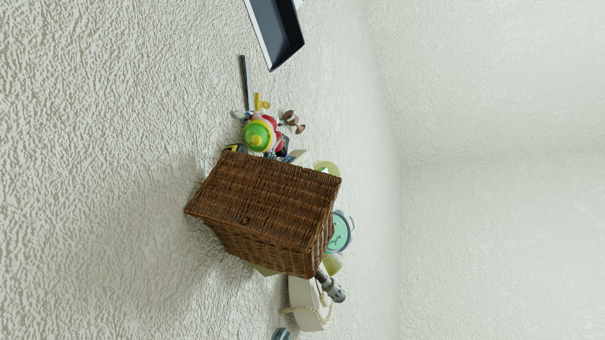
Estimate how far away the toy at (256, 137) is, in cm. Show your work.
Edge pixels: (232, 112), (287, 152)
True span across the view ≈ 15.8 cm
Span in the image = sqrt((287 - 232)^2 + (152 - 112)^2) = 68 px
Focal length ≈ 430 px
Depth = focal length * true span / span in the image = 430 * 15.8 / 68 = 99.9 cm
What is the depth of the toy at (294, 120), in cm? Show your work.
Edge pixels: (285, 112), (302, 132)
True span across the view ≈ 7.7 cm
Span in the image = sqrt((302 - 285)^2 + (132 - 112)^2) = 26 px
Depth = focal length * true span / span in the image = 430 * 7.7 / 26 = 127.3 cm
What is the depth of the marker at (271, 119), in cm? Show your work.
Edge pixels: (261, 116), (283, 122)
True span across the view ≈ 6.1 cm
Span in the image = sqrt((283 - 261)^2 + (122 - 116)^2) = 23 px
Depth = focal length * true span / span in the image = 430 * 6.1 / 23 = 114.0 cm
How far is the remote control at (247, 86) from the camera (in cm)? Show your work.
Edge pixels: (244, 55), (250, 111)
True span across the view ≈ 13.7 cm
Span in the image = sqrt((250 - 244)^2 + (111 - 55)^2) = 56 px
Depth = focal length * true span / span in the image = 430 * 13.7 / 56 = 105.2 cm
